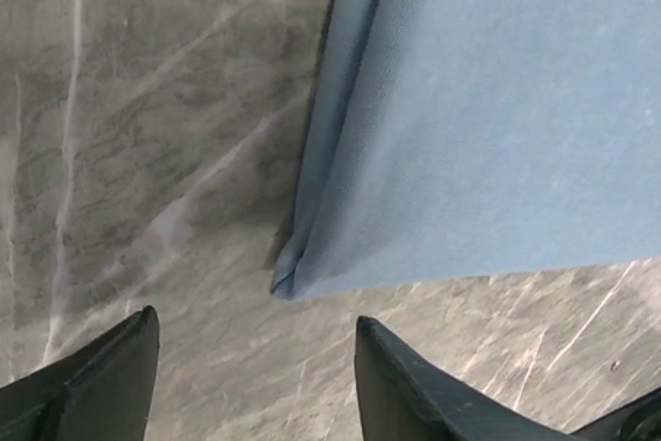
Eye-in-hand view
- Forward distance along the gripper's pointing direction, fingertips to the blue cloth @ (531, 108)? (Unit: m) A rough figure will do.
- 0.06 m along the approach axis.
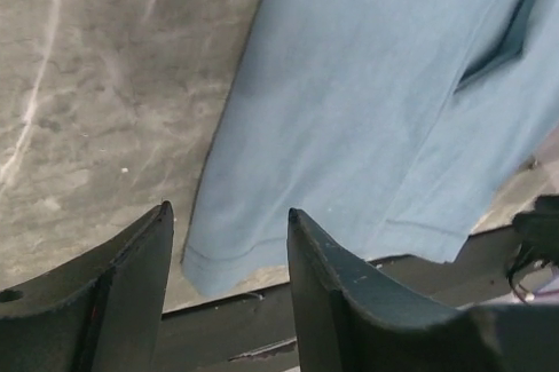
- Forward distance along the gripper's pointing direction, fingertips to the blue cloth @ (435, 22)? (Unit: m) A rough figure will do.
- 0.12 m along the approach axis.
